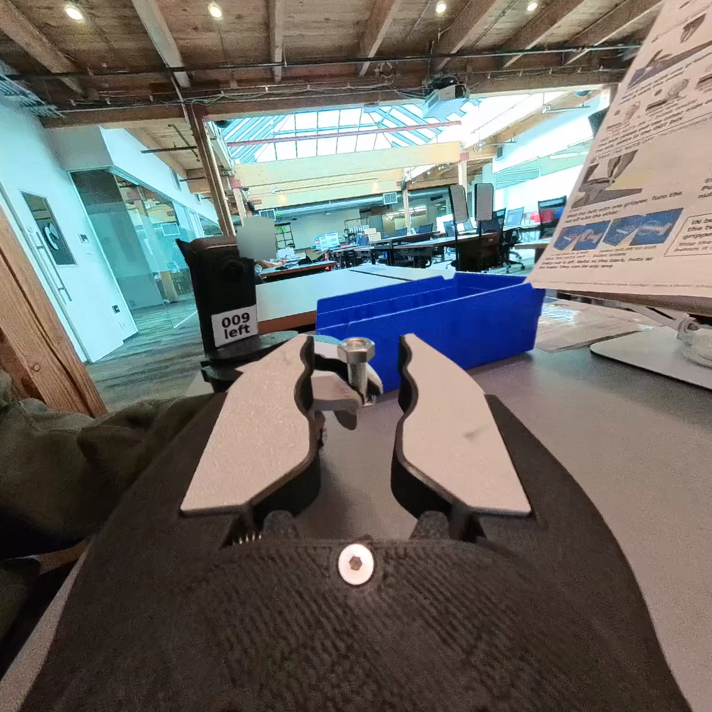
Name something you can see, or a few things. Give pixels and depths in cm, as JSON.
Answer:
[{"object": "blue bin", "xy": [443, 319], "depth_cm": 36.3}]

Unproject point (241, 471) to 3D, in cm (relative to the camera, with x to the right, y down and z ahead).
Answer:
(-2.7, 2.7, 6.9)

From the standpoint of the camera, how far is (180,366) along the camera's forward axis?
121.07 inches

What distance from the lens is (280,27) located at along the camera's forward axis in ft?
10.627

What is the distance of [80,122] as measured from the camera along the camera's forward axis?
3740 millimetres

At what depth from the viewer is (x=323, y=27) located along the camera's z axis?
3.638 meters

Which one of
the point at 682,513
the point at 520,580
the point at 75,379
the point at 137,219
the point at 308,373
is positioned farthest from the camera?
the point at 137,219

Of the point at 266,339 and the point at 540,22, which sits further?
the point at 540,22

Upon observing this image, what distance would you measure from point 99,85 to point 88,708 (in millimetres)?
5836

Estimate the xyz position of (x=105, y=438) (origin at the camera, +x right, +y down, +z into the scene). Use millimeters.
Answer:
(-206, 68, 246)

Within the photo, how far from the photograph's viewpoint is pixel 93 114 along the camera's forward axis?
3.788 m

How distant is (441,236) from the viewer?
445.9 cm

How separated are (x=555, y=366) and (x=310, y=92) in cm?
548.3

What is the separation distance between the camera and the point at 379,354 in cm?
35.6

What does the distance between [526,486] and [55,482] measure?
0.329m

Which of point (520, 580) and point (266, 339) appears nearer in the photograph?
point (520, 580)

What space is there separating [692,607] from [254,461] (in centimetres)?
22.0

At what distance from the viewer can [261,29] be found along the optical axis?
350.0 cm
